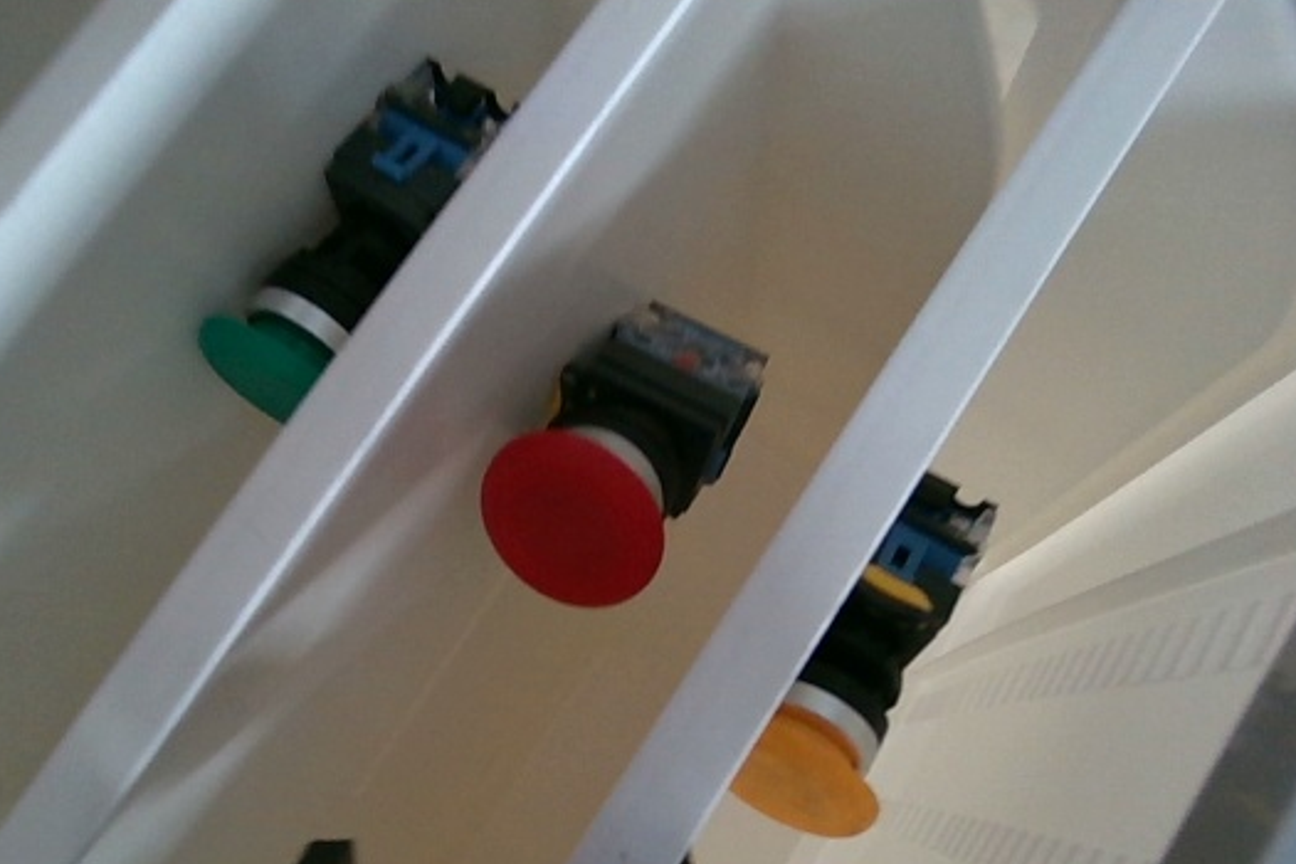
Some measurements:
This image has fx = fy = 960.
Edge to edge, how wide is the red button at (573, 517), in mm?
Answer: 39
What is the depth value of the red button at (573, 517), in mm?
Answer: 183
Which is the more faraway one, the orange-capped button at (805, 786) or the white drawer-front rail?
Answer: orange-capped button
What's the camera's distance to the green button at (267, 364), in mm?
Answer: 204
